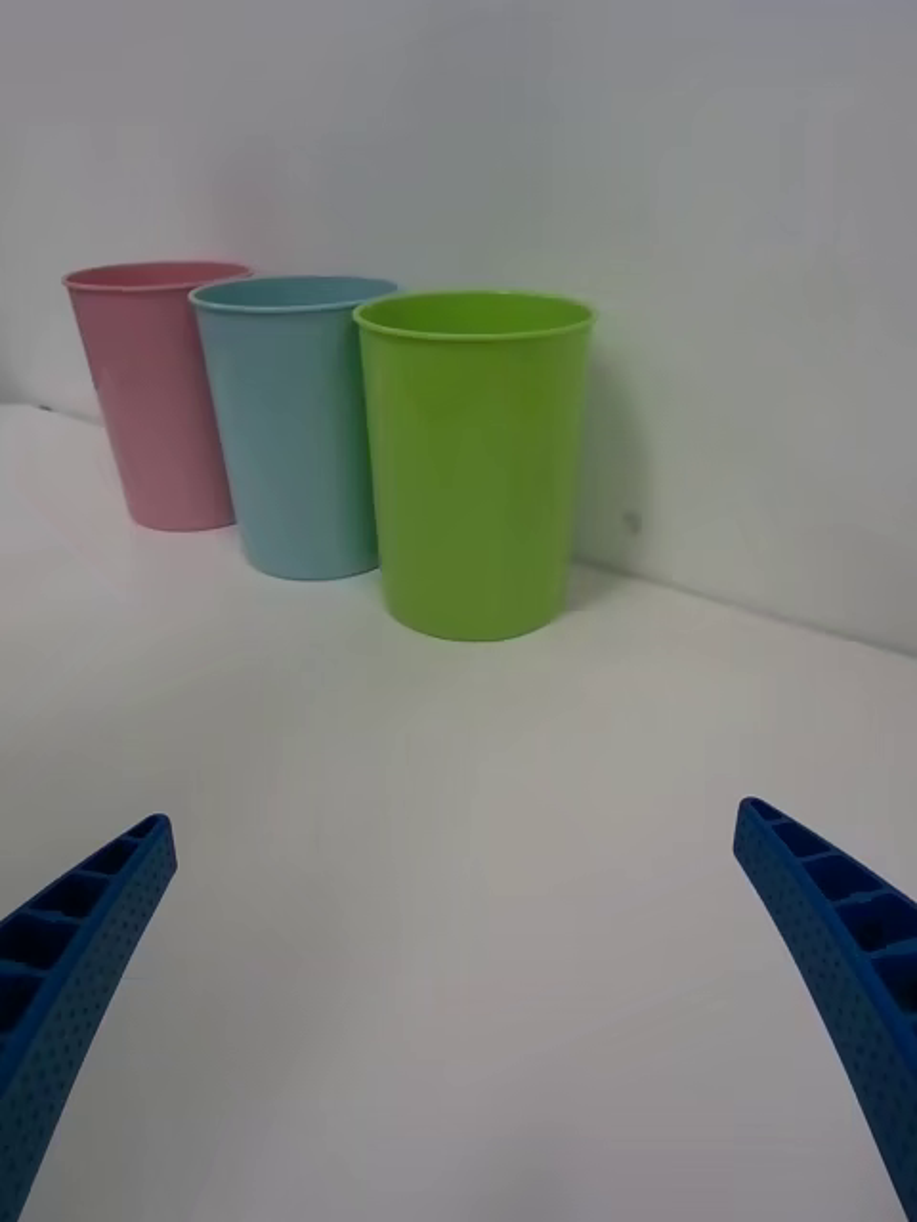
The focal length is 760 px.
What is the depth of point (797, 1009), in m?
0.323
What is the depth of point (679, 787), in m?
0.438
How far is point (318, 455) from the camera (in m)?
0.584
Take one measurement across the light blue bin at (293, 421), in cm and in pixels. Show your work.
Real size ≈ 26.7 cm
Edges: (294, 275), (294, 579)
Size in the image = 579 - 275 = 304 px
